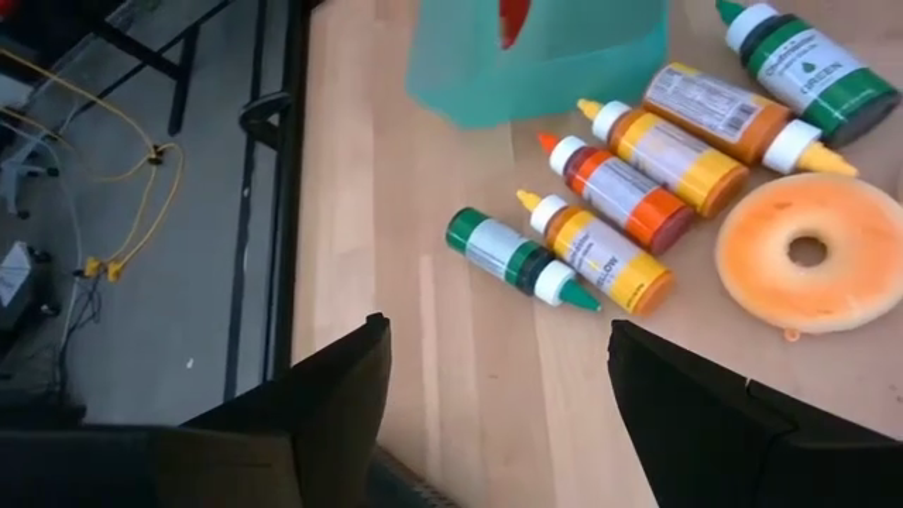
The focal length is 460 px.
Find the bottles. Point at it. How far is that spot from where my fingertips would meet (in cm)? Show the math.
Where the fingertips would meet: at (498, 338), depth: about 11.0 cm
Bottles: at (620, 198), depth: about 28.2 cm
Ahead = object depth - fingertip depth = 28.2 - 11.0 = 17.2 cm
Right of the fingertips: about 9.1 cm
Down from the fingertips: about -5.6 cm
Distance = sqrt(ahead^2 + right^2 + down^2) = sqrt(17.2^2 + 9.1^2 + (-5.6)^2) = 20.2 cm
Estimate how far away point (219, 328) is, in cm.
189.0
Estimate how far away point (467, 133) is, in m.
0.401
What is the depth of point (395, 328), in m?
0.383
